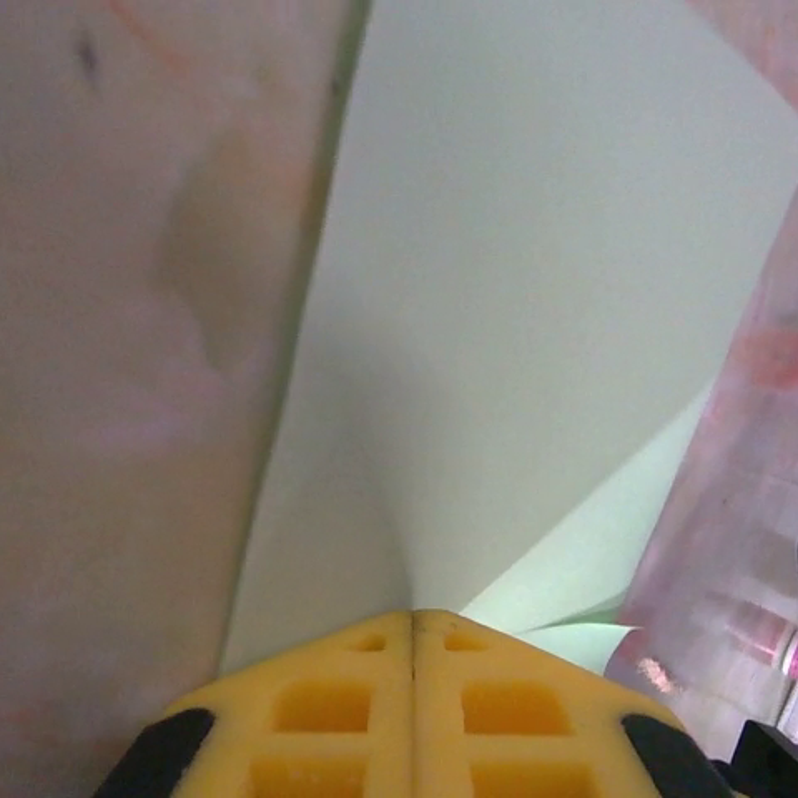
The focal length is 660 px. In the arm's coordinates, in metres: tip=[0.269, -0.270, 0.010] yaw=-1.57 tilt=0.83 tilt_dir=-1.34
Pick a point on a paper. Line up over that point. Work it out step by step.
Paper: pixel (566, 178)
Spot straight below the gripper: (413, 602)
Gap right in the picture ~ 0.028 m
Gap up in the picture ~ 0.058 m
Picture right, in the arm's axes = (cos(yaw), sin(yaw)) = (cos(-1.57), sin(-1.57)) = (0.001, -1.000)
Picture up, in the arm's axes = (-sin(yaw), cos(yaw)) = (1.000, 0.001)
Move = gap right * picture right + gap up * picture up = 0.028 * (0.001, -1.000) + 0.058 * (1.000, 0.001) = (0.058, -0.028) m
Target = tip + move = (0.269, -0.270) + (0.058, -0.028) = (0.327, -0.298) m
Distance to move = sqrt(0.058**2 + (-0.028)**2) = 0.064 m
Lined up to begin with (within 0.02 m)? 0.064 >= 0.02, so no
